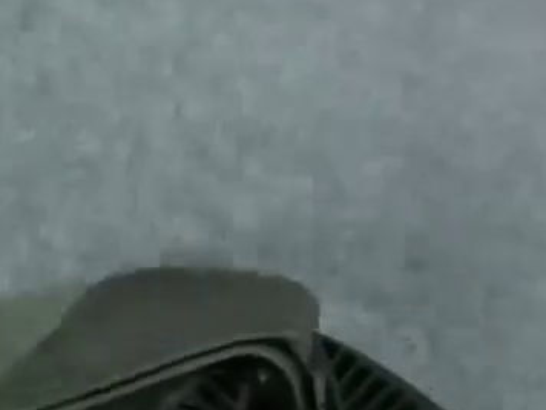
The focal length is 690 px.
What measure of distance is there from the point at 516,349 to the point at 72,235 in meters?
0.20

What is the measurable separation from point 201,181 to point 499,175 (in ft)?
0.51

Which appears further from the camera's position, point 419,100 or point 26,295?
point 419,100

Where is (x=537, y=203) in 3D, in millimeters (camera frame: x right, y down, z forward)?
(139, -1, 357)

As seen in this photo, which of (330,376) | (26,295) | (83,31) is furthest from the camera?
(83,31)

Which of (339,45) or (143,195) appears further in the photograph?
(339,45)

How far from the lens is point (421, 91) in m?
0.37

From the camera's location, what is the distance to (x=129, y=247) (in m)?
0.29

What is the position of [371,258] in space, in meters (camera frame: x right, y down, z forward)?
(0.046, 0.025, 0.320)

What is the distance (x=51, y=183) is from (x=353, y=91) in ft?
0.50

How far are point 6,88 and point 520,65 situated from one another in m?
0.27

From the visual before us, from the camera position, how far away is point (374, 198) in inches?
13.14

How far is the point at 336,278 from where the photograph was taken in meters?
0.31

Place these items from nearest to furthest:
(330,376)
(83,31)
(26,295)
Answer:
1. (330,376)
2. (26,295)
3. (83,31)

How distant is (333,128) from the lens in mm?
344

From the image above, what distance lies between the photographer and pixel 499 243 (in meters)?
0.34

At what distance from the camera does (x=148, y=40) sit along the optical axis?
0.34 meters

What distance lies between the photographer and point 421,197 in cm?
34.1

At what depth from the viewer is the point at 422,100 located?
0.36m

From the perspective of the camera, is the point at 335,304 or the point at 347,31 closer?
the point at 335,304

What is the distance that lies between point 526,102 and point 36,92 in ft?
0.82

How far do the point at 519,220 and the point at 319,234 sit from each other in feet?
0.36

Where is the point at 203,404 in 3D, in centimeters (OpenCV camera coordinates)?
(-1.1, 3.2, 11.2)
